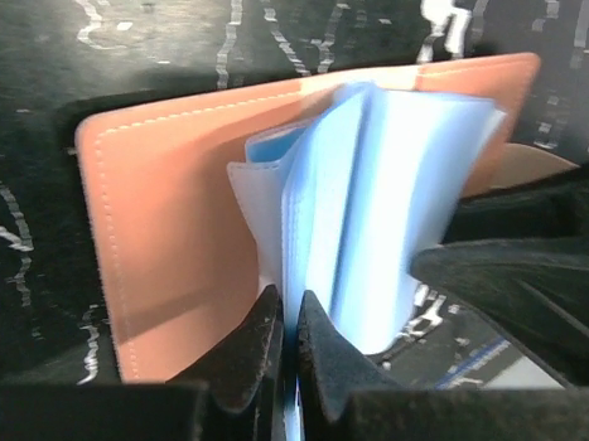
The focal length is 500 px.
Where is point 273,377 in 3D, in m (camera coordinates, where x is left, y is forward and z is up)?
(0.004, 0.084, -0.027)

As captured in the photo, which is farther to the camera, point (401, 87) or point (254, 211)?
point (401, 87)

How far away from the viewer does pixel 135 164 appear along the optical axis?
116 mm

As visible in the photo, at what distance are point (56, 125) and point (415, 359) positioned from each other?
0.241 metres

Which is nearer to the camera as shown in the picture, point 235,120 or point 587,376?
point 235,120

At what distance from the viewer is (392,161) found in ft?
0.488

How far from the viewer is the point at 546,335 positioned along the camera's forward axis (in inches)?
6.73

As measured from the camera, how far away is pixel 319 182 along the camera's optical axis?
136mm

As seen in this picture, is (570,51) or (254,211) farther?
(570,51)

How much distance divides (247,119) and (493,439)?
10.7cm

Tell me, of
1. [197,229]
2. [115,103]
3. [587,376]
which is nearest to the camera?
[115,103]

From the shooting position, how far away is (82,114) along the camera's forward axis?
0.351ft

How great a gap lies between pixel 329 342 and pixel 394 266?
0.274 feet

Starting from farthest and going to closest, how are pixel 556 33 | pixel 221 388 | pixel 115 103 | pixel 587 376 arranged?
pixel 556 33 > pixel 587 376 > pixel 115 103 > pixel 221 388

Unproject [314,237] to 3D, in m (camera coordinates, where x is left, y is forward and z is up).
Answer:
(-0.006, 0.146, -0.005)

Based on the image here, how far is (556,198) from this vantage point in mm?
169

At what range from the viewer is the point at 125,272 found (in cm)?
13.0

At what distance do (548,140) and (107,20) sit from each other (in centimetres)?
20.6

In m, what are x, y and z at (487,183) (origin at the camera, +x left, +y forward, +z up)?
(-0.081, 0.207, 0.016)

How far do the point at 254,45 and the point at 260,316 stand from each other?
0.065 metres

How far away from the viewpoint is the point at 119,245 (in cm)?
12.5

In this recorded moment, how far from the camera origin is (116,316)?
13.7 centimetres

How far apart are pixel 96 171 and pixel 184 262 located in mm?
38
